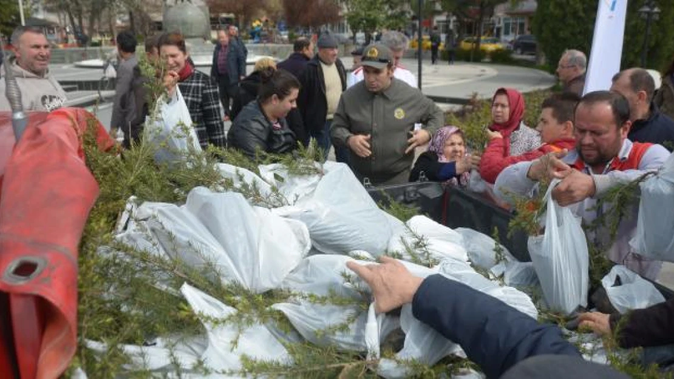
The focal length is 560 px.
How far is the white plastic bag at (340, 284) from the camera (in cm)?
156.2
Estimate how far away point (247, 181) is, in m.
2.209
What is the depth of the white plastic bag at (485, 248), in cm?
221.5
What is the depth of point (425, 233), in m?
2.111
